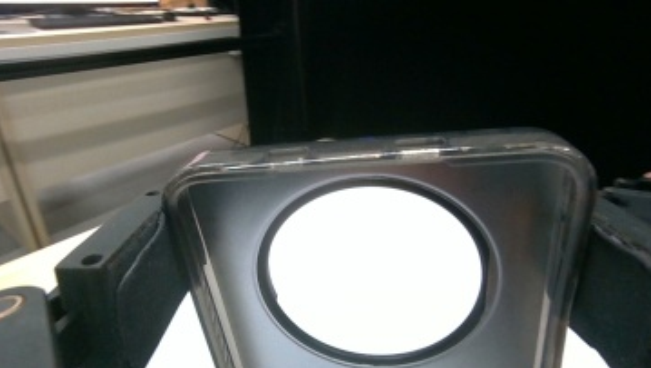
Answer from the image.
When pixel (x=644, y=15) and pixel (x=187, y=4) are compared by camera distance, the farther is pixel (x=187, y=4).
From where the picture was taken, pixel (x=102, y=154) is about 5 feet away.
The range from the camera to pixel (x=62, y=174) is 5 feet.
From the lens, pixel (x=369, y=6) is about 5 feet away.
Relative to the camera, pixel (x=541, y=29) sits at a depth of 4 feet.
Pixel (x=156, y=138) appears at a camera distance of 5 feet.
Pixel (x=187, y=4) and pixel (x=541, y=29) are 6 feet apart.
